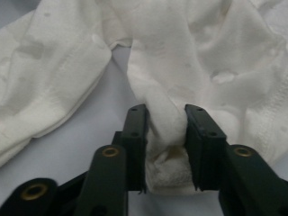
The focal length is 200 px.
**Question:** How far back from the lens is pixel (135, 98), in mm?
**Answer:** 105 millimeters

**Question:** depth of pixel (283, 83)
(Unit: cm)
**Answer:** 9 centimeters

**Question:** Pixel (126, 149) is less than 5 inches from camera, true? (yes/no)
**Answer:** yes

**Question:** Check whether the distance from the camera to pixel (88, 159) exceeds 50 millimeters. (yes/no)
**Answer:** yes

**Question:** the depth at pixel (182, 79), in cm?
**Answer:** 11 centimeters

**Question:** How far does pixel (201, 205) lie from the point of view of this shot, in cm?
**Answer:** 9 centimeters

